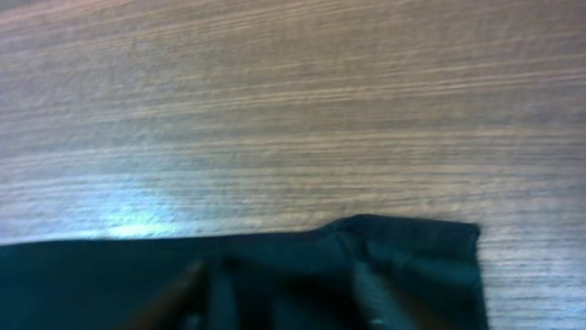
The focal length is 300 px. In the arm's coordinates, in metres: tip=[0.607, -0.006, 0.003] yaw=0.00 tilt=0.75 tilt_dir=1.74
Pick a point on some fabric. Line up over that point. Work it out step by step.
Fabric: at (82, 287)
Spot straight below the gripper: (293, 272)
Error right in the picture ≈ -0.088 m
Error up in the picture ≈ -0.008 m
Picture right, in the arm's axes = (cos(yaw), sin(yaw)) = (cos(0.00), sin(0.00)) = (1.000, 0.000)
Picture up, in the arm's axes = (-sin(yaw), cos(yaw)) = (0.000, 1.000)
Move = error right × picture right + error up × picture up = -0.088 × (1.000, 0.000) + (-0.008) × (0.000, 1.000) = (-0.088, -0.008) m
Goal = tip + move = (0.607, -0.006) + (-0.088, -0.008) = (0.519, -0.014) m
Distance to move = √((-0.088)² + (-0.008)²) = 0.088 m
Lined up before moving (within 0.02 m)? 0.088 ≥ 0.02, so no
